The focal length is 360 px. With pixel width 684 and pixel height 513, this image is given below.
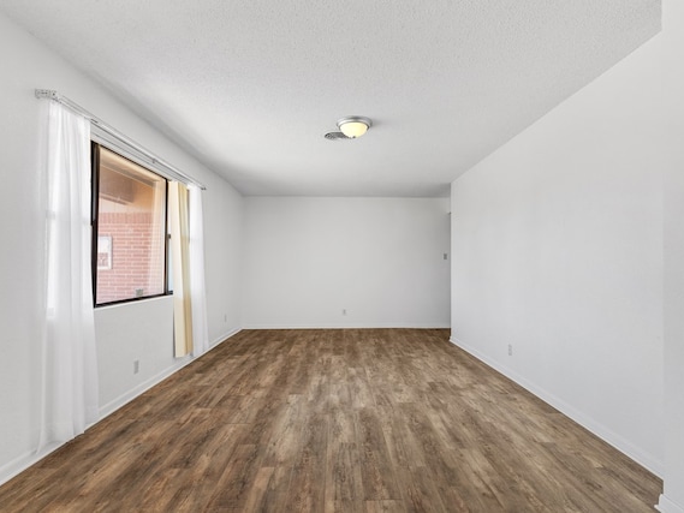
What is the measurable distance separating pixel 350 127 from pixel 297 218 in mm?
4040

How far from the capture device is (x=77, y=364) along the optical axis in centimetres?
240

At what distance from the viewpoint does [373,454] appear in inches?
89.5

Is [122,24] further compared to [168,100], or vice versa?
[168,100]

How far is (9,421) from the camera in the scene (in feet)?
6.56

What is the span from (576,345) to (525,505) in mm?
1481

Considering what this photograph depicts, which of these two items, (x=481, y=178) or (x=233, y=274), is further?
(x=233, y=274)

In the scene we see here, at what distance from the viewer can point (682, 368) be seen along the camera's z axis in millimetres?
1647

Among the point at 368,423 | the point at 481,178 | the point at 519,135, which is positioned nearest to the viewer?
the point at 368,423

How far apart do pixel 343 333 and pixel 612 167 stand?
4964 mm

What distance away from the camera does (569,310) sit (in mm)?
2892

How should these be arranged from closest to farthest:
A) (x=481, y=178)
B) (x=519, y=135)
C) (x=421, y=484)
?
(x=421, y=484) < (x=519, y=135) < (x=481, y=178)

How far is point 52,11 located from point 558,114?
11.9 feet

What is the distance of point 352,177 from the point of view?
563 centimetres

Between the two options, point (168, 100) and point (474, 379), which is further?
point (474, 379)

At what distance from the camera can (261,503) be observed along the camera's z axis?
1.79 m

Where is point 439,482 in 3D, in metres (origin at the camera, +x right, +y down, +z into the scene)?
(0.54, 1.25, 1.97)

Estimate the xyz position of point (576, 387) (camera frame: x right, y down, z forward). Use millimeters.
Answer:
(1841, 1029, 2786)

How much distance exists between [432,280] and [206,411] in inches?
206

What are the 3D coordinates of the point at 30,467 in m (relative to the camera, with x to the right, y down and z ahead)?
(-1.83, 1.24, 2.10)

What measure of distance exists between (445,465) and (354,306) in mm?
5063

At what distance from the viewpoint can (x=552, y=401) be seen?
3.08 meters

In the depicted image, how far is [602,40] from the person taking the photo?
85.2 inches
